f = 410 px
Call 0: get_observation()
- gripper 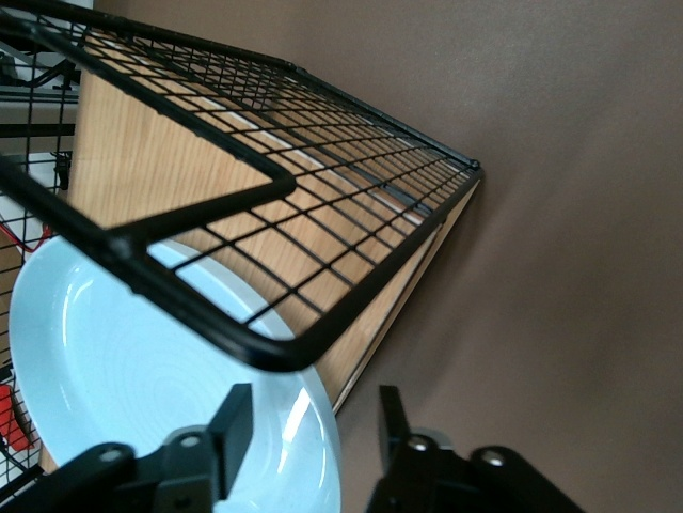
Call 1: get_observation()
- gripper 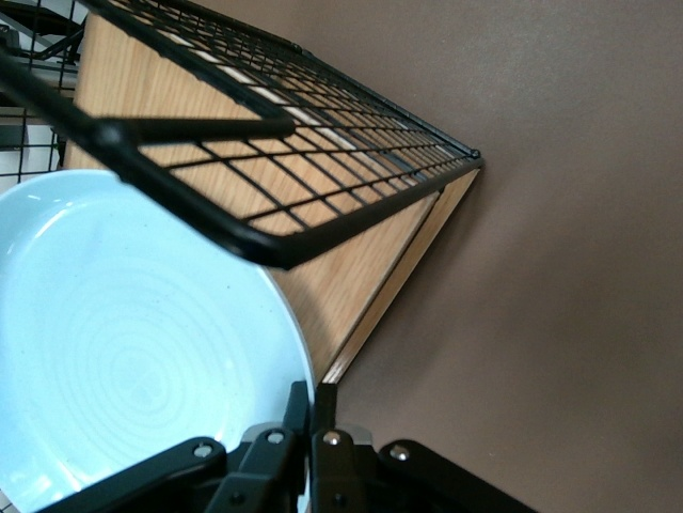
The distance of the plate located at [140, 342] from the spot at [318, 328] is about 8.2 cm.
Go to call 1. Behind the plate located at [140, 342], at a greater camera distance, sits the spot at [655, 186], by 5.7 cm.
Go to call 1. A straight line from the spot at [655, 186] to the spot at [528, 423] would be 18.4 cm long.
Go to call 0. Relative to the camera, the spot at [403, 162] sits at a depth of 18.9 cm.
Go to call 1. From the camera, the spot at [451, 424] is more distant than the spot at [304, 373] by 18.6 cm.
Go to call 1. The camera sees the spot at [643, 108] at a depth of 23.0 cm.
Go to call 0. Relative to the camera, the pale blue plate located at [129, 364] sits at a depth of 20.3 cm.
